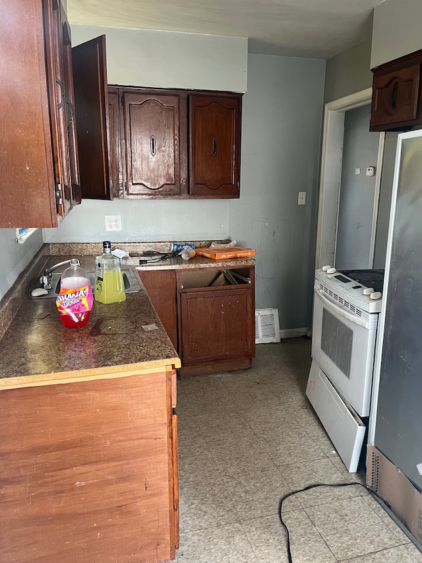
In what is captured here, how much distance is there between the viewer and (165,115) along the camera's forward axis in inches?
118

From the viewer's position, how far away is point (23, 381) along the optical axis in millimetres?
1249

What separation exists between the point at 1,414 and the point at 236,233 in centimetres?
261

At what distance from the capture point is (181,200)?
3.44 metres

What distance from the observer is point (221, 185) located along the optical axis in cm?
321

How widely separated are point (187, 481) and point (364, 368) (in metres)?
1.00

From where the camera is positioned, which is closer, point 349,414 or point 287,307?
point 349,414

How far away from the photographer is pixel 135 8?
2.48 m

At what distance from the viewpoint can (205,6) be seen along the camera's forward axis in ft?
8.07

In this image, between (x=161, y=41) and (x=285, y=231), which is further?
(x=285, y=231)

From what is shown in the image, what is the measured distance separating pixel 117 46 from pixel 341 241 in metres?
2.39

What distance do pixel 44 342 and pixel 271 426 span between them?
153 cm

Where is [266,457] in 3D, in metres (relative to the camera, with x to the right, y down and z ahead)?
(0.29, 0.93, 2.24)

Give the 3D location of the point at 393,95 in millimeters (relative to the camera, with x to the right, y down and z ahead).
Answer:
(996, -1015, 2322)

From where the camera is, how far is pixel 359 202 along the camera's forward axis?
358 cm

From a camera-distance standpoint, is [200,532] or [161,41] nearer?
[200,532]

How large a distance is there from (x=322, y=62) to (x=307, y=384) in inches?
103

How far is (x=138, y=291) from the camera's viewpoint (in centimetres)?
221

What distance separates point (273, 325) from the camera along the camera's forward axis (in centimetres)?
382

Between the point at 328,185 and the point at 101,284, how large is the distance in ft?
7.74

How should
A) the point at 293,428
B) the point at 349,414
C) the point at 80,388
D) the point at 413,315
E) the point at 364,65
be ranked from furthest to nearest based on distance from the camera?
the point at 364,65
the point at 293,428
the point at 349,414
the point at 413,315
the point at 80,388

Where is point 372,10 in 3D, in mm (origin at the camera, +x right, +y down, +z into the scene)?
(955, -1596, 2510)

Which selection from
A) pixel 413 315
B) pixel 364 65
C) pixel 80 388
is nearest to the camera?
pixel 80 388
